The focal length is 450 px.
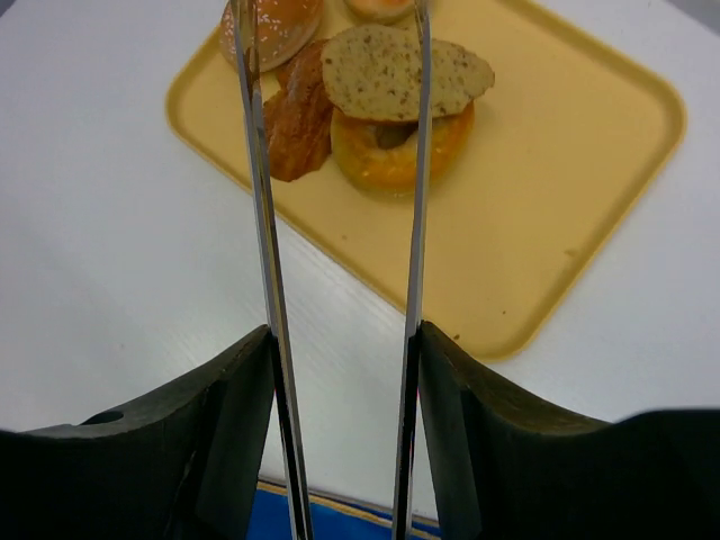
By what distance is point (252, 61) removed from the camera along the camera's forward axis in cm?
30.9

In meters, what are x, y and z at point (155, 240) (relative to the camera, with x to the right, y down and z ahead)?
(-0.149, -0.024, 0.319)

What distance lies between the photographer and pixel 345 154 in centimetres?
27.4

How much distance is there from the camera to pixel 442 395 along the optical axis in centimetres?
9.3

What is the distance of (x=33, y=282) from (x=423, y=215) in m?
0.290

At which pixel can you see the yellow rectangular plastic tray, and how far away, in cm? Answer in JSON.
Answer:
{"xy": [529, 253], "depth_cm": 28.6}

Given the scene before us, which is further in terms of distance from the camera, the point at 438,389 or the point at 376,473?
the point at 376,473

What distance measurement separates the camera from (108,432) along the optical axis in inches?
2.39

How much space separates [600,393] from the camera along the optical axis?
0.890ft

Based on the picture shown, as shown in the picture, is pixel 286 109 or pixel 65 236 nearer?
pixel 286 109

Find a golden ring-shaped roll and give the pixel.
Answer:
(393, 151)

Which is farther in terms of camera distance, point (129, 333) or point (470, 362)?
point (129, 333)

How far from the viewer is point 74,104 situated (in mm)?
343

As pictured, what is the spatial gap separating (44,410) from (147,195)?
0.169 m

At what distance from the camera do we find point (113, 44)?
34.6cm

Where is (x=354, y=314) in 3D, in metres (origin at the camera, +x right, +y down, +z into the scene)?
(-0.005, 0.027, 0.296)

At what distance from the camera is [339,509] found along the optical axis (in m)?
0.275

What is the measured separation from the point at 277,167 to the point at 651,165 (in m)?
0.247

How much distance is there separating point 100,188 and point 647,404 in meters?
0.401
